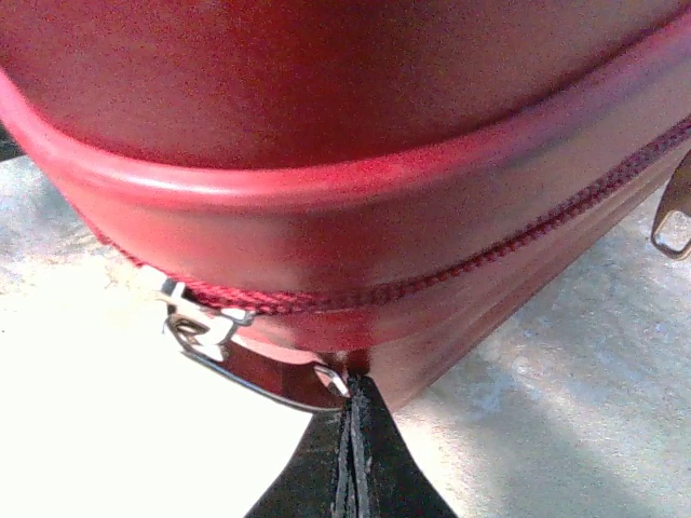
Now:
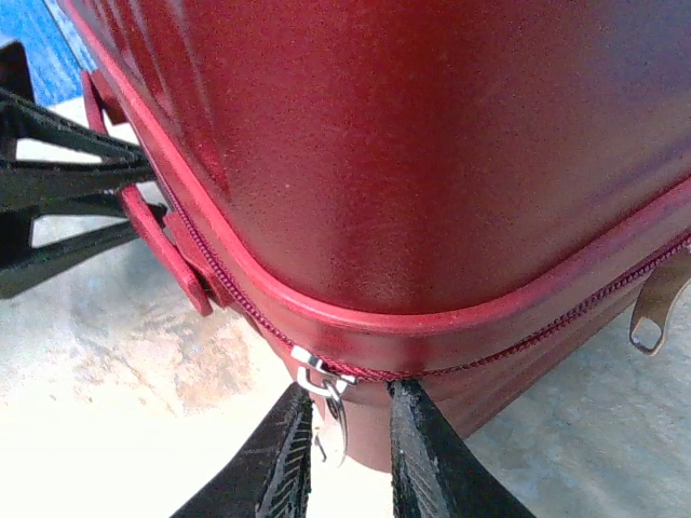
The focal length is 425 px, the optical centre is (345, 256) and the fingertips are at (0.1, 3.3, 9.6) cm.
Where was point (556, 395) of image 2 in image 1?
[529, 306]
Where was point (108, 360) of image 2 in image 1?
[23, 288]
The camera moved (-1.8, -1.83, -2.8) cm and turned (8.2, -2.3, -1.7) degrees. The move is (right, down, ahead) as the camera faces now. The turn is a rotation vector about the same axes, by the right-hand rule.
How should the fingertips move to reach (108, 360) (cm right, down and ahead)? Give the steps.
Same point in image 1: (23, 288)
Lens distortion: small
With the camera's turn undone = (23, 288) rotated by (-8.2, 2.3, 1.7) degrees = (42, 339)
Disparity in x = 42 − 108 = -66 px
Pixels from centre = 42 − 345 = -303 px
Depth = (focal length × move right − pixels from centre × move ahead) ÷ disparity = (425 × (-1.8) − (-303) × (-2.8)) ÷ (-66) = (-765 − 848.4) ÷ (-66) = -1613.4 ÷ (-66) = 24.4 cm
Right of the camera ≈ -13.8 cm
Down from the camera ≈ 6.1 cm
From the fingertips = (right, down, depth) − fingertips = (-13.8, 6.1, 24.4) − (0.1, 3.3, 9.6) = (-13.9, 2.8, 14.8) cm
Is that point where the fingertips would close? no
